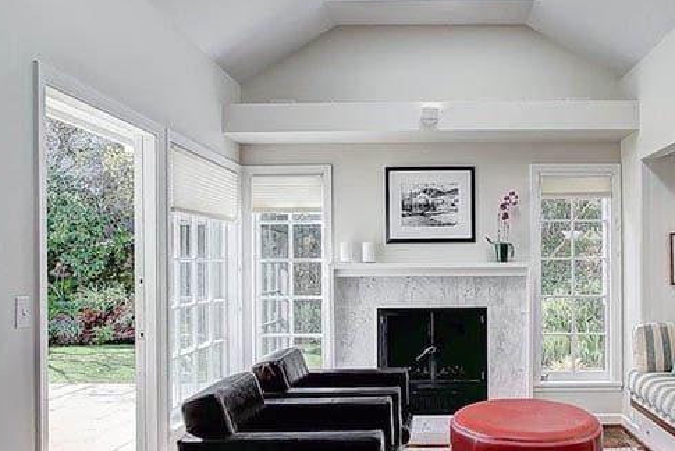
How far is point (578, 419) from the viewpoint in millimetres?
3097

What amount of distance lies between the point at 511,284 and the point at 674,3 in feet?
7.58

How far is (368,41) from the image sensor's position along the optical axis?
5186mm

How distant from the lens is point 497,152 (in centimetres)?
520

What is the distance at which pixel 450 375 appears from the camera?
5.12 m

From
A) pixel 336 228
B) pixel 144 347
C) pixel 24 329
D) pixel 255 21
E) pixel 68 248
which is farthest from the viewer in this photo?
pixel 68 248

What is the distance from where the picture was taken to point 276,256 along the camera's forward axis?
5.50 meters

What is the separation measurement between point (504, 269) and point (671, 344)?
1328mm

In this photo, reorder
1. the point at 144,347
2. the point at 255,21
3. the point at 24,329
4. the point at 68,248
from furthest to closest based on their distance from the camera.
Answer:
the point at 68,248 > the point at 255,21 > the point at 144,347 > the point at 24,329

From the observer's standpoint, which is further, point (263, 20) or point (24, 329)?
point (263, 20)

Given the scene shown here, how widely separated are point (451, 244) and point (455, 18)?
1.70m

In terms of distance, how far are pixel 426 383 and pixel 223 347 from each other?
62.6 inches

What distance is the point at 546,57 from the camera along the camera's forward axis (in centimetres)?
502

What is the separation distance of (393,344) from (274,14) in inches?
101

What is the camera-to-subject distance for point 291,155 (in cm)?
544

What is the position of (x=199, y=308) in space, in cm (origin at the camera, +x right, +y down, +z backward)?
(-92, 57, -464)

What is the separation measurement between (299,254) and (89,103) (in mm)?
2622

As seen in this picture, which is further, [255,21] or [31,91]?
[255,21]

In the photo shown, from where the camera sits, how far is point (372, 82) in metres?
5.16

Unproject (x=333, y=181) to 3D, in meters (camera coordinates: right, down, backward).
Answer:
(-0.02, -0.35, -5.40)

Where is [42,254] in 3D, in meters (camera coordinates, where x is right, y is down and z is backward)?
(-1.14, 0.12, -2.75)

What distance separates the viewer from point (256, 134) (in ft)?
16.6

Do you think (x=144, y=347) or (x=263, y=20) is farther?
(x=263, y=20)
